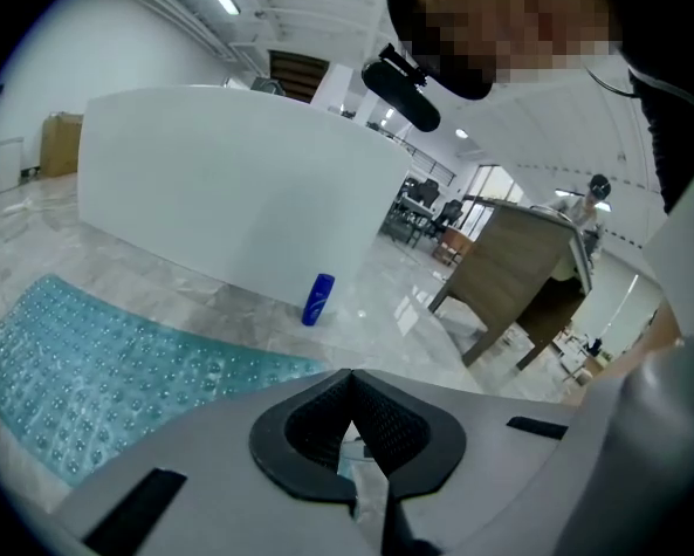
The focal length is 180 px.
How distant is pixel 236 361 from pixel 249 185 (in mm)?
441

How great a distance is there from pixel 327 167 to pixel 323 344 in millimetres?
481

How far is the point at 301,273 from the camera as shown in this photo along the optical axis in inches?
21.17

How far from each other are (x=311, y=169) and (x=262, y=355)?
47.0cm

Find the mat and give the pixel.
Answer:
[87,361]

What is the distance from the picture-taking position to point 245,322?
445 mm

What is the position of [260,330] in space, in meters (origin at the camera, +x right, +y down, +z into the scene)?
(-0.236, 0.143, 0.444)

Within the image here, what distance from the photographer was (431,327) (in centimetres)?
89.5

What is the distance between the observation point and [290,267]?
1.734ft

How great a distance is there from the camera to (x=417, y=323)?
866 millimetres

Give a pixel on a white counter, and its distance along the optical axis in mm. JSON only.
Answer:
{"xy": [239, 183], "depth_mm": 409}

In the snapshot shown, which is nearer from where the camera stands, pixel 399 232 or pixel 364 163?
pixel 364 163

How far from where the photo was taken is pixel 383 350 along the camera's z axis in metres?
0.587

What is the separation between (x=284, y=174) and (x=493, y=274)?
100.1 cm

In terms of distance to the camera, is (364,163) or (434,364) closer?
(364,163)

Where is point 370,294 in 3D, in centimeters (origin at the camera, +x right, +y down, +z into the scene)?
(12.4, 8.7, 93.2)

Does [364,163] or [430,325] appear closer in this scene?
[364,163]

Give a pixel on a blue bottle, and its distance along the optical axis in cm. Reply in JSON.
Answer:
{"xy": [316, 297], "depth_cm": 50.0}

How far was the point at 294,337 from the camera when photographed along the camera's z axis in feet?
1.554

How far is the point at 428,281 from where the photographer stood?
5.550ft
